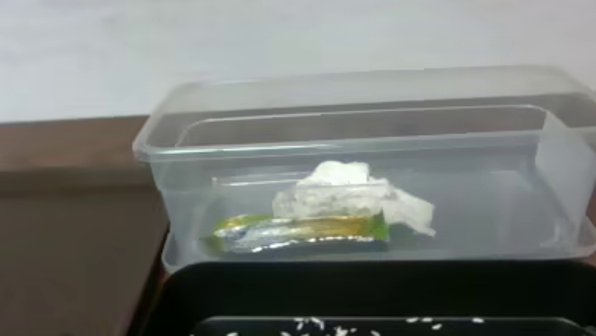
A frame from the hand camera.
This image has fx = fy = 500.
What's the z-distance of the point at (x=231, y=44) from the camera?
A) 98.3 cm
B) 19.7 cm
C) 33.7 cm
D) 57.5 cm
D
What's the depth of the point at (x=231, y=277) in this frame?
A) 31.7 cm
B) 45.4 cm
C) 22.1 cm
A
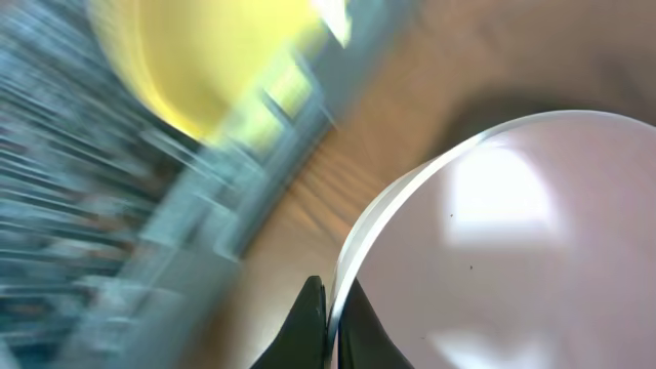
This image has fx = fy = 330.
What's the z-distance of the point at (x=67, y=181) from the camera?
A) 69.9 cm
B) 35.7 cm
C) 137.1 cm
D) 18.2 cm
B
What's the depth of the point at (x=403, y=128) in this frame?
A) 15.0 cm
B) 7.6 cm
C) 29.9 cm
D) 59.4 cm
C
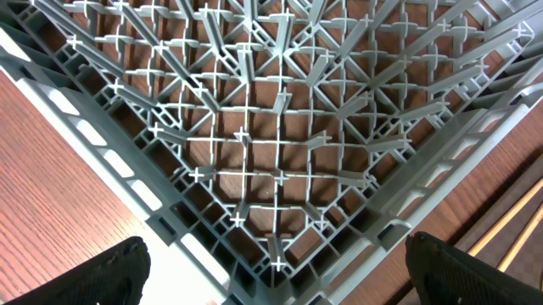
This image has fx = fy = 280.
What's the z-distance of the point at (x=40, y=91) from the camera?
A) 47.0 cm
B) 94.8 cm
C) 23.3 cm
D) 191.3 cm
C
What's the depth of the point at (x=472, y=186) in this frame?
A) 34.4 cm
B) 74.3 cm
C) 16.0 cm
A
